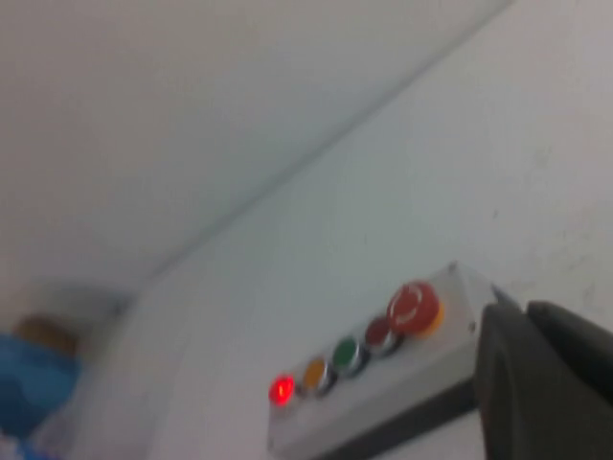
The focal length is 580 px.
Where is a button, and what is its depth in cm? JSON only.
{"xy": [414, 309], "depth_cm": 37.3}
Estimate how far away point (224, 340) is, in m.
0.780
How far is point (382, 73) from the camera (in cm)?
76.2
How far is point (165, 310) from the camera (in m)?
1.039
